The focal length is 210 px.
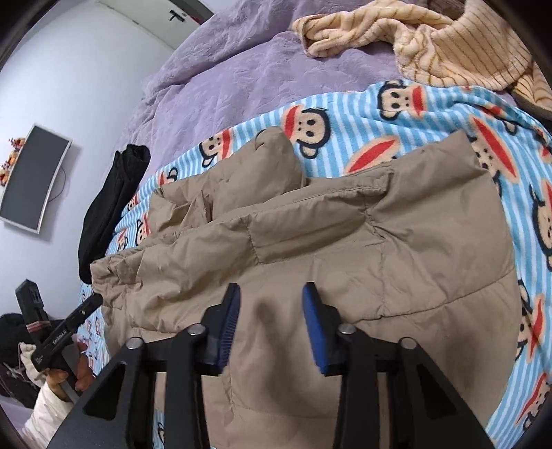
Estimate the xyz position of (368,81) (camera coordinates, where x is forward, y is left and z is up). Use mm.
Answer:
(219, -141, 220)

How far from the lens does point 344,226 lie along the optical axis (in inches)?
6.17

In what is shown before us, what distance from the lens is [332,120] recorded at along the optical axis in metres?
0.227

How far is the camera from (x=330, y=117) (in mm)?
228

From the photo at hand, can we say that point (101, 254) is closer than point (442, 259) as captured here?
No

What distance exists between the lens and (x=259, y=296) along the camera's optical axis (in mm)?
180

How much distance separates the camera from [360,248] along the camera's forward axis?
6.16 inches

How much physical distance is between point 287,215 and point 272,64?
38.8 cm

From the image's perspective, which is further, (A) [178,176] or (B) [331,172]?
(A) [178,176]

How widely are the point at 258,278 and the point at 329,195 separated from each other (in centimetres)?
9.5

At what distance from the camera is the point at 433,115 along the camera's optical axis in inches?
5.81

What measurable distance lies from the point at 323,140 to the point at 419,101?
0.446 feet

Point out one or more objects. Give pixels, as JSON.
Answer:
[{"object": "wall monitor", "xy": [31, 176]}]

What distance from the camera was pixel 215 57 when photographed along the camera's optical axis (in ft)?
1.604

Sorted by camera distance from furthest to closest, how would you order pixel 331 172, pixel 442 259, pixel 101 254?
1. pixel 101 254
2. pixel 331 172
3. pixel 442 259

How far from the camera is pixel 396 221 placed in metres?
0.139

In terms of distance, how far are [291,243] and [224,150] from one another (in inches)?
8.52

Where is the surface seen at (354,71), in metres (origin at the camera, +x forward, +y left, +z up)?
(0.239, -0.132, 0.258)
